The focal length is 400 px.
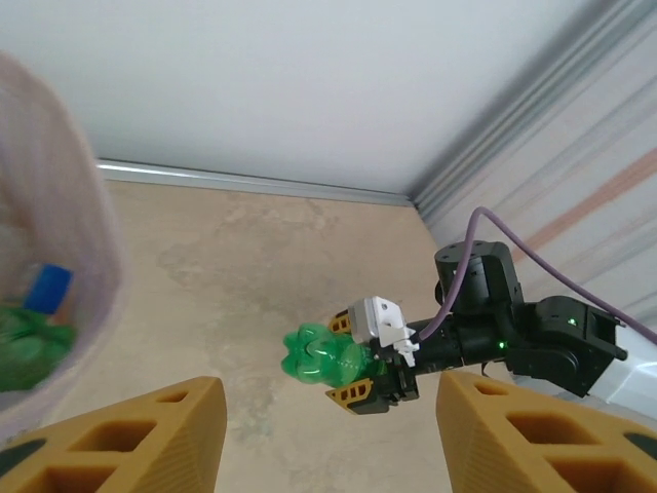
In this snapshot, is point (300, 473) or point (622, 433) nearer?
point (622, 433)

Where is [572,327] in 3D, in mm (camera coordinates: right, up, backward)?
(218, -73, -349)

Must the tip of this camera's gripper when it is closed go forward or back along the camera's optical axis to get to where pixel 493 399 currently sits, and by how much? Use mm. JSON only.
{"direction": "back", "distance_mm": 19}

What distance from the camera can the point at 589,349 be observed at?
33.7 cm

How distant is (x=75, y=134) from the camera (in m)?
0.241

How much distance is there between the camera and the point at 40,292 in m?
0.238

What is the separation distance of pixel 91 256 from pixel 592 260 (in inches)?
33.78

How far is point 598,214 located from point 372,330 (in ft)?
2.117

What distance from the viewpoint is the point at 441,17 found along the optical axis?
0.687 meters

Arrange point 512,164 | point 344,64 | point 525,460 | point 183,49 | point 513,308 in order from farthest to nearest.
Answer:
point 512,164
point 344,64
point 183,49
point 513,308
point 525,460

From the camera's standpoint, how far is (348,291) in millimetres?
725

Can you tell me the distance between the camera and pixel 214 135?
72.7 centimetres

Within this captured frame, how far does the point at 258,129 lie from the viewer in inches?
29.69

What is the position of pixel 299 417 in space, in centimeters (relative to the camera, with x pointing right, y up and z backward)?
(-3.4, -23.2, -53.3)

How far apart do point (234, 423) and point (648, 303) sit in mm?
734

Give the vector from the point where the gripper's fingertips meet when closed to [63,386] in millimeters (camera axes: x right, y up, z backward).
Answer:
(-109, -25, -70)

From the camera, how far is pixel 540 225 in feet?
2.802

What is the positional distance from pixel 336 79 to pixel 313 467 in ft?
2.027

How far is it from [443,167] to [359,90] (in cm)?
37.5

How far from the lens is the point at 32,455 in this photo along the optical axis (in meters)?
0.061

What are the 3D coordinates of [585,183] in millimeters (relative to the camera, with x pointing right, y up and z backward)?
(520, 120, -788)

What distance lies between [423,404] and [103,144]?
685mm

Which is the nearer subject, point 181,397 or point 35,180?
point 181,397

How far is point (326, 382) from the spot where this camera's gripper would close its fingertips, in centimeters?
35.0

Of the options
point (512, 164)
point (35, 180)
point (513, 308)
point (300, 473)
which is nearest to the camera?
point (35, 180)

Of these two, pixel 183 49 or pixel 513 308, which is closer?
pixel 513 308

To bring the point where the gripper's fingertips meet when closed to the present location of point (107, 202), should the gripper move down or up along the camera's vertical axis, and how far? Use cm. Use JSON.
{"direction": "up", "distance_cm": 5.7}
